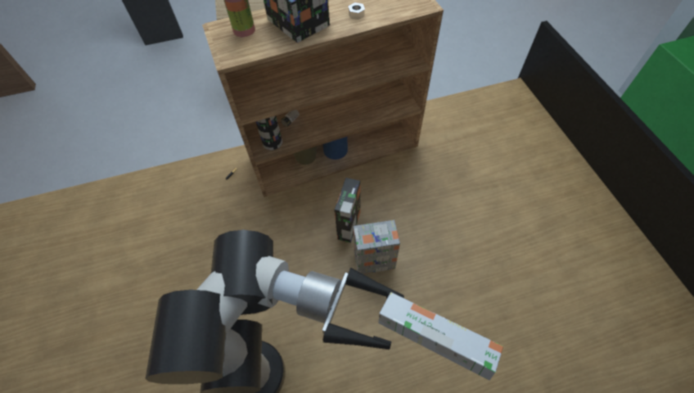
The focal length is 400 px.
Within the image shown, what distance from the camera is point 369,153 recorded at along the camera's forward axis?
4.141ft

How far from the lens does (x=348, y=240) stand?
1.099m

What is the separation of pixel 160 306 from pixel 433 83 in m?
2.377

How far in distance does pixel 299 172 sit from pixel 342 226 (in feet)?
0.904

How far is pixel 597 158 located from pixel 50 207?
1.621 meters

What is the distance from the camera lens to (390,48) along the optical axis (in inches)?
41.78

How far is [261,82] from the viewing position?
100.5 cm

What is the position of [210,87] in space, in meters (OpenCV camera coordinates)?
(-0.905, -0.725, 2.685)

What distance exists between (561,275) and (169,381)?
0.930m

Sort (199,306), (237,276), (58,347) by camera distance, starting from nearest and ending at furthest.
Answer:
(199,306) → (237,276) → (58,347)

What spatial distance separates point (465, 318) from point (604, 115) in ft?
2.257

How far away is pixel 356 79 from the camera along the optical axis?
1.002 m

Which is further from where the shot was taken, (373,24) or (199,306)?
(373,24)

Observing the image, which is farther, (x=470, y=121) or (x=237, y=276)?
(x=470, y=121)

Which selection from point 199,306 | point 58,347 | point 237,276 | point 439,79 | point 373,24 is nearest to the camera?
point 199,306

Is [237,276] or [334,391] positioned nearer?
[237,276]

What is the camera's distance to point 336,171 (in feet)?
4.039

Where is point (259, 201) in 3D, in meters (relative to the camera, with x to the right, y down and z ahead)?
(-0.257, 0.013, 1.191)

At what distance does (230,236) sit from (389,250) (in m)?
0.401

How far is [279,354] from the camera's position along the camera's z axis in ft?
3.038

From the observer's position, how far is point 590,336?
961 millimetres

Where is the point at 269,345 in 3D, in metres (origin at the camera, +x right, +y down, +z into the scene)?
(-0.179, 0.345, 0.934)

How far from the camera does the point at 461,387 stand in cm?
90.9
